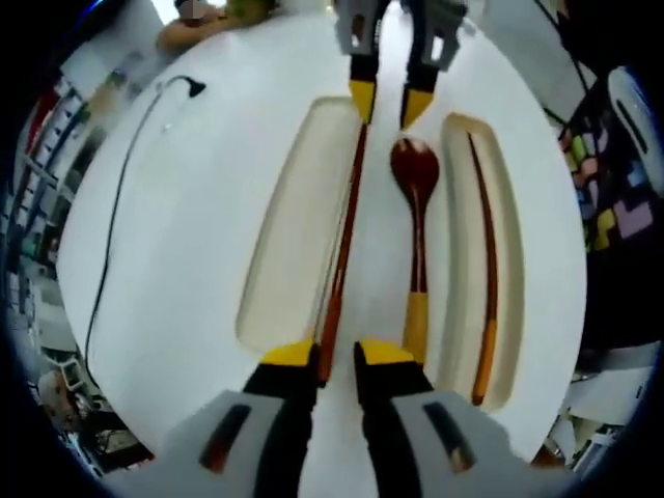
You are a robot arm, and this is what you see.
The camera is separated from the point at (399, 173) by 150 mm.
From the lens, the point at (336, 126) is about 180 mm away.
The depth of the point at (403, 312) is 128 mm.
